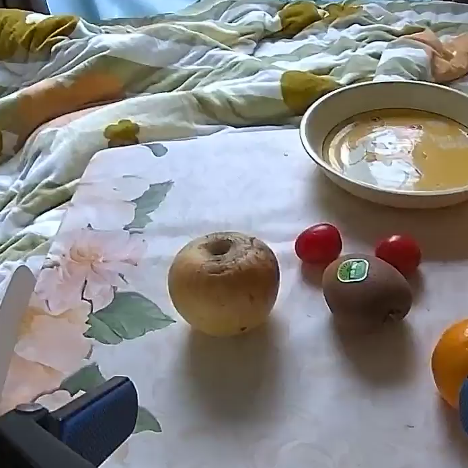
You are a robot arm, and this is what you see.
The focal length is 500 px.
toward the kiwi, the camera-relative depth direction for the bowl at pixel 343,105: closer
Along the image's vertical axis, the red fruit at pixel 317,244 is displaced from the bowl at pixel 343,105 in this direction: down.
The bowl at pixel 343,105 is the target; the vertical direction the kiwi needs to travel in the image is up.
To be in the horizontal centre of the wrist-camera image, the kiwi would need to be nudged to the left.
